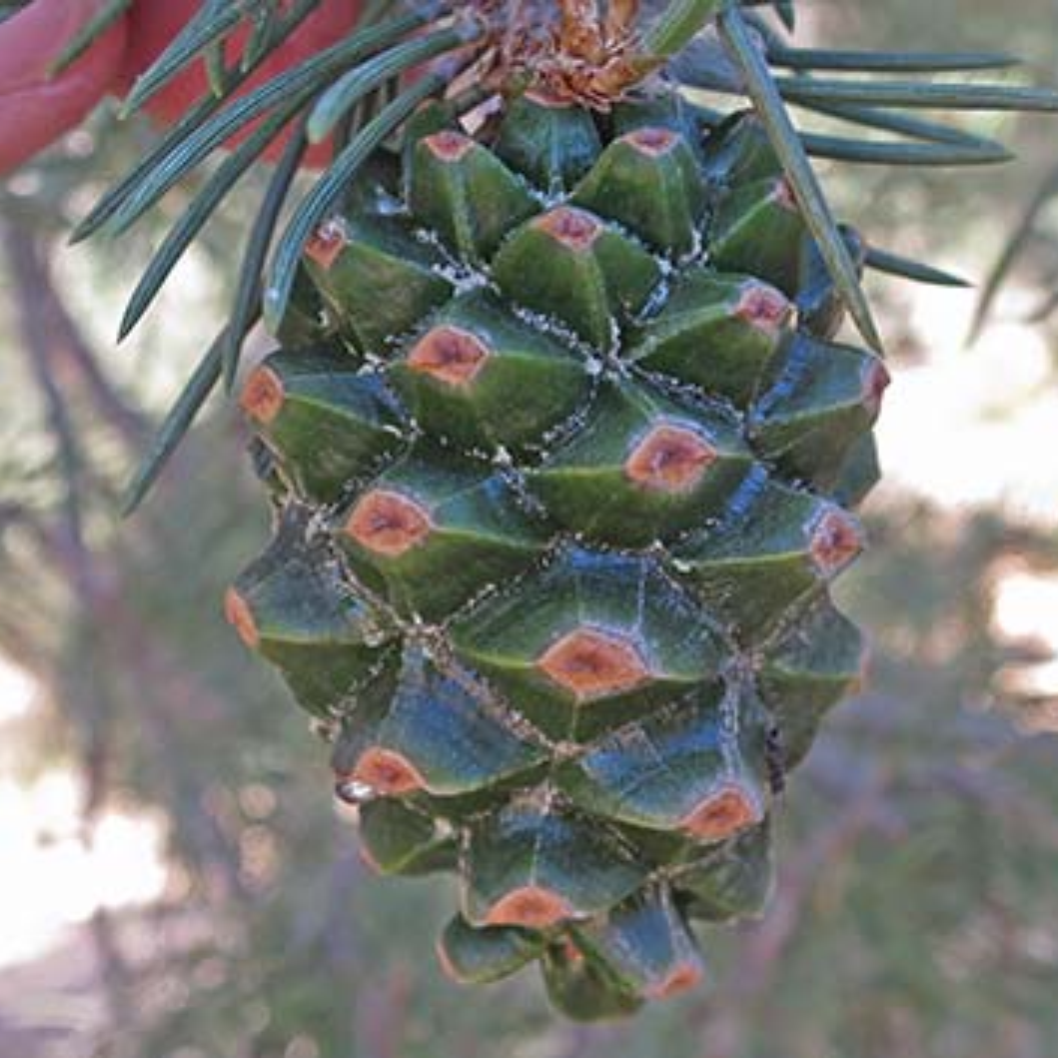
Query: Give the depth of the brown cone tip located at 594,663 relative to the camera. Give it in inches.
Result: roughly 6.5 in
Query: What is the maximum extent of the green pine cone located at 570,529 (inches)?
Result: roughly 2.2 in
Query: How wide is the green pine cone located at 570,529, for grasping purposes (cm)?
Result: roughly 3.6 cm
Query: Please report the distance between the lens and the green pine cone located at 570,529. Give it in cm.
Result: roughly 16.9 cm
